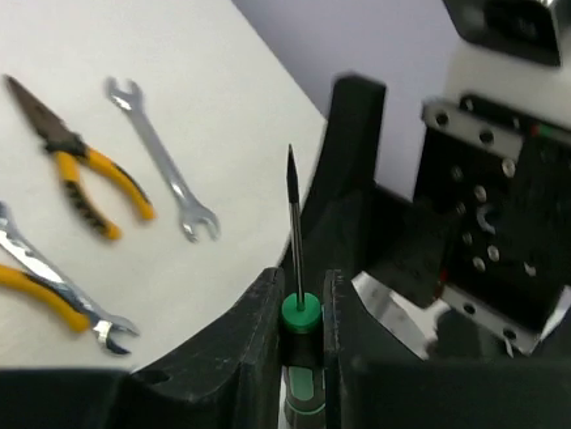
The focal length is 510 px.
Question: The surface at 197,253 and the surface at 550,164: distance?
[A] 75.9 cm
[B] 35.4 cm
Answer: [B] 35.4 cm

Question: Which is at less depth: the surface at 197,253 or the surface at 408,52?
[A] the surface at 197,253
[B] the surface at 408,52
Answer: [A] the surface at 197,253

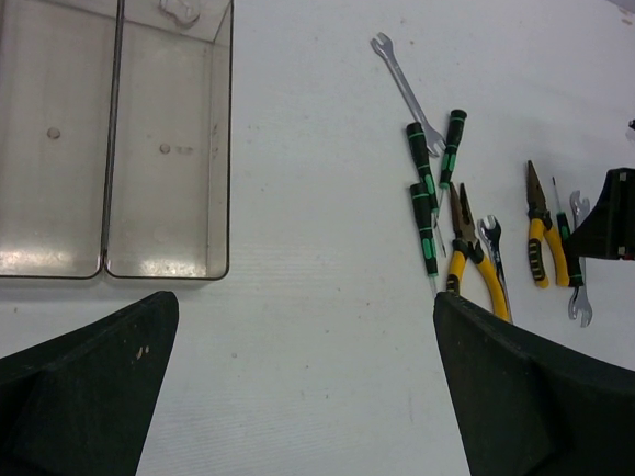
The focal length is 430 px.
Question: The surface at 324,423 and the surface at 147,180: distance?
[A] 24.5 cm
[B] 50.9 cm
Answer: [A] 24.5 cm

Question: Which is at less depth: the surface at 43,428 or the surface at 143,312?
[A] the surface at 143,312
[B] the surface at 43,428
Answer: [B] the surface at 43,428

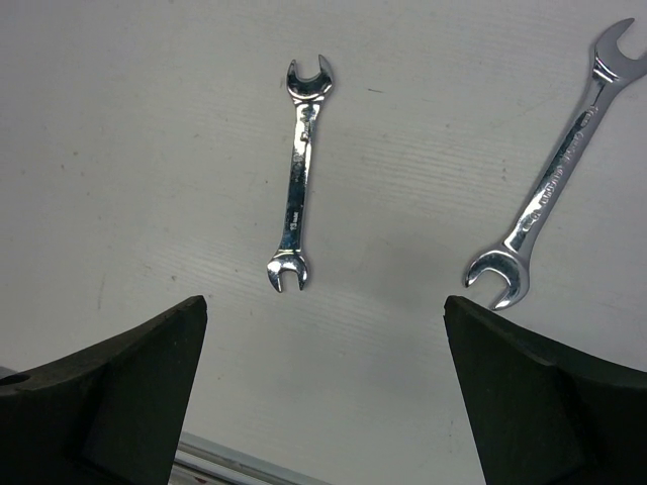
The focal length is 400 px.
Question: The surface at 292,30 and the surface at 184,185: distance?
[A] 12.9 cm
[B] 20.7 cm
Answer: [A] 12.9 cm

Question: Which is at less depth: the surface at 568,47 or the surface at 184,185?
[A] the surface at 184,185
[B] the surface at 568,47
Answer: [B] the surface at 568,47

